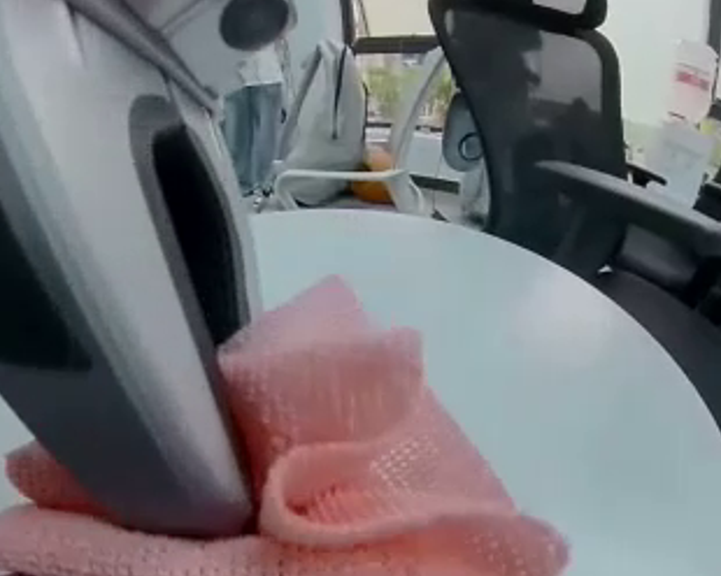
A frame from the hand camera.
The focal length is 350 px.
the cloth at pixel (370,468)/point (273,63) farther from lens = point (273,63)
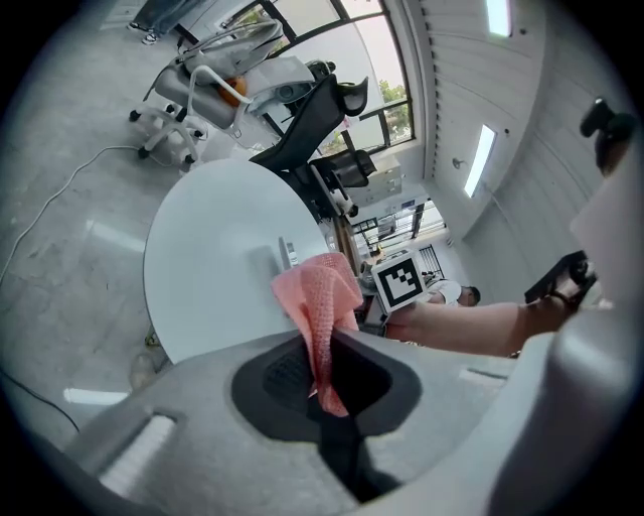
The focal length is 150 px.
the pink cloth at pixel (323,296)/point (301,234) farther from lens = point (301,234)
